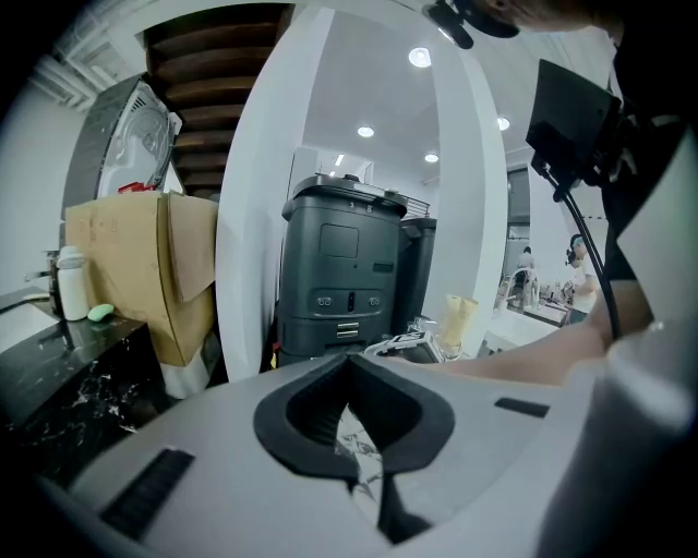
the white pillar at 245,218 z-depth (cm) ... 45
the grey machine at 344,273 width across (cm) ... 52
